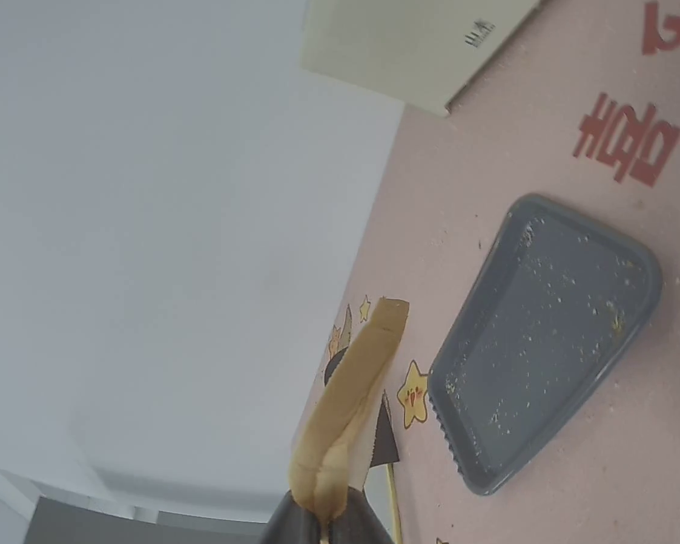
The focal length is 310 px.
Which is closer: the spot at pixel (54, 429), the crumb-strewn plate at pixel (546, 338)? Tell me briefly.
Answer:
The crumb-strewn plate at pixel (546, 338) is the nearer one.
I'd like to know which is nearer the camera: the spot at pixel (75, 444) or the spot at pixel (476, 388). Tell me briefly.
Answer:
The spot at pixel (476, 388) sits closer.
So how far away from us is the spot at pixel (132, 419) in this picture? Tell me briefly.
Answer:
Approximately 761 millimeters.
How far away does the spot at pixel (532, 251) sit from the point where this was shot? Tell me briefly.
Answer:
Estimated at 171 millimeters.
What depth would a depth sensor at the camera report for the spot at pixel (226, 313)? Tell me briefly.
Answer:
Close to 605 millimeters.
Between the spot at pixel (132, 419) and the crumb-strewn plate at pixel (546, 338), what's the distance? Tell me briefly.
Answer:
Looks like 1034 millimeters.
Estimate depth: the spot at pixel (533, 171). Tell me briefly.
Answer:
Around 185 millimeters.
